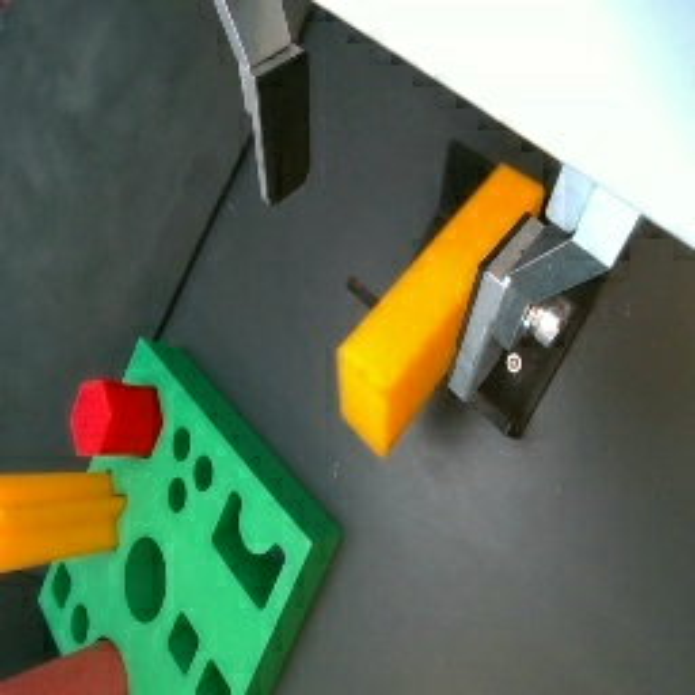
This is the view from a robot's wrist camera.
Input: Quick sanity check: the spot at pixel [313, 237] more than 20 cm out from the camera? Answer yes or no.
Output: yes
